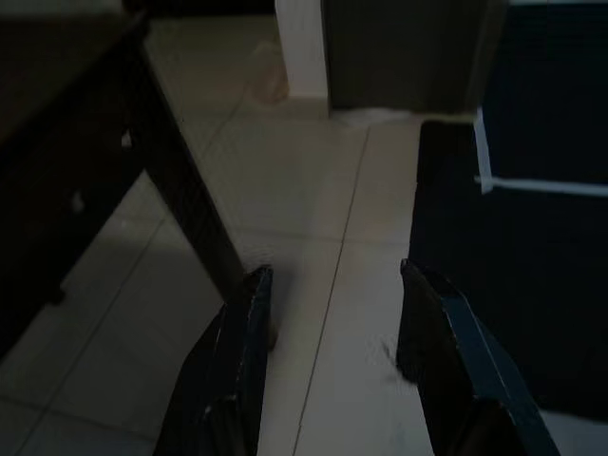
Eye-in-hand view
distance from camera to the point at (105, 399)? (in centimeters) It's about 84.9 centimeters away.
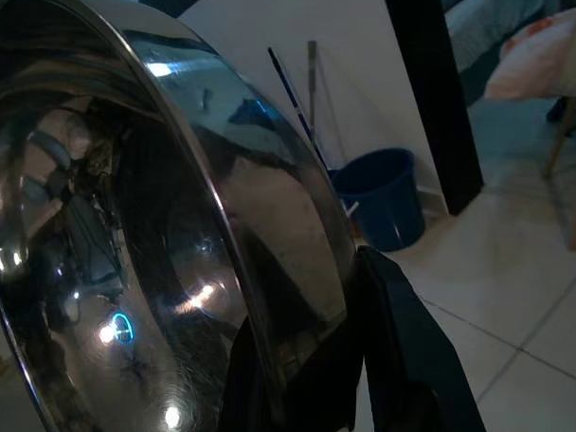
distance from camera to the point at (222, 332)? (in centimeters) It's about 15.6 centimeters away.
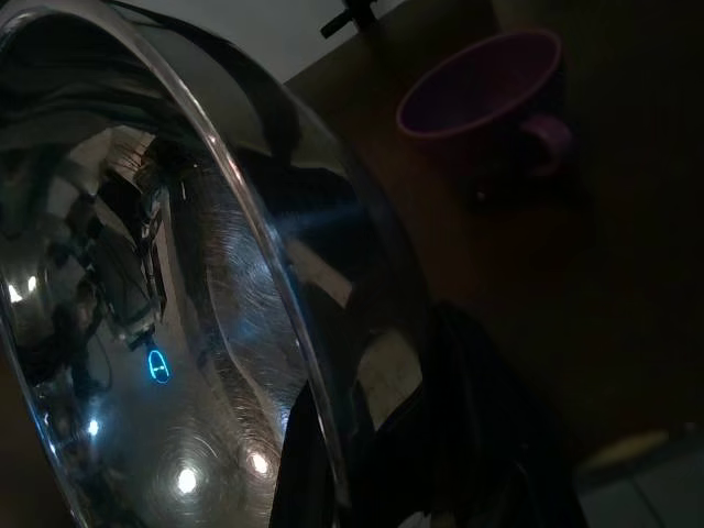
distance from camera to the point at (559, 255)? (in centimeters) It's about 23.6 centimeters away.
